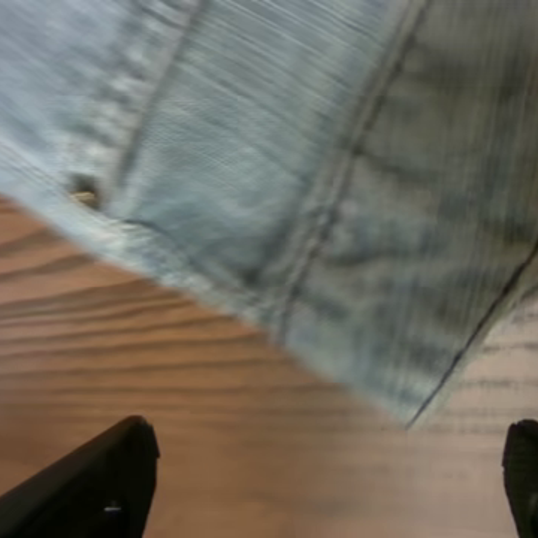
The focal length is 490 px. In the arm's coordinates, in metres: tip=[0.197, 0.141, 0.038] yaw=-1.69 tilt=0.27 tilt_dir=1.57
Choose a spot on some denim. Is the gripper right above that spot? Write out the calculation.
Denim: pixel (365, 165)
Spot straight below the gripper: (374, 318)
Offset right in the picture ≈ -0.005 m
Offset up in the picture ≈ 0.043 m
Picture right, in the arm's axes = (cos(yaw), sin(yaw)) = (cos(-1.69), sin(-1.69)) = (-0.119, -0.993)
Picture up, in the arm's axes = (-sin(yaw), cos(yaw)) = (0.993, -0.119)
Move = offset right · picture right + offset up · picture up = -0.005 · (-0.119, -0.993) + 0.043 · (0.993, -0.119) = (0.043, 0.000) m
New position = tip + move = (0.197, 0.141) + (0.043, 0.000) = (0.240, 0.141) m
Distance to move = √(0.043² + 0.000²) = 0.043 m
Lined up (within 0.02 m)? 0.043 ≥ 0.02, so no
